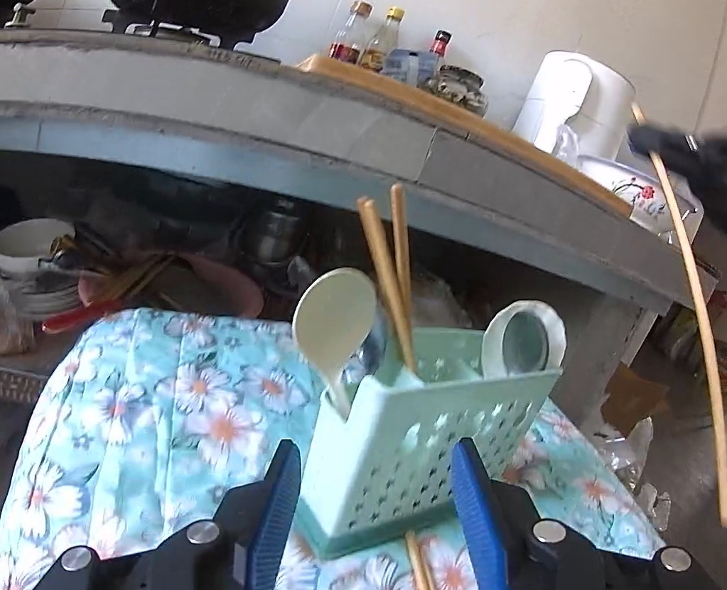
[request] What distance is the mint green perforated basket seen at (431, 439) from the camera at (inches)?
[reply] It's about 10.2 inches away.
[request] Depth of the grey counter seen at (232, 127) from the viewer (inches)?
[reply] About 13.5 inches.
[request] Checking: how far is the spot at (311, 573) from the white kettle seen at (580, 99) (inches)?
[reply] Estimated: 33.9 inches.
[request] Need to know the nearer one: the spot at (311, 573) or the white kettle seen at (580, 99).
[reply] The spot at (311, 573), it seems.
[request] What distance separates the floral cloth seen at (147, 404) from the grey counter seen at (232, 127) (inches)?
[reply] Roughly 9.5 inches in a straight line.
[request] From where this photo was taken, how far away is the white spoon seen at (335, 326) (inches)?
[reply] Depth: 10.7 inches.
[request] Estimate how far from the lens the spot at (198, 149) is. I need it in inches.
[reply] Looks like 14.7 inches.
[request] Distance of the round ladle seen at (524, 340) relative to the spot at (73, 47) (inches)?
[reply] They're about 18.0 inches apart.
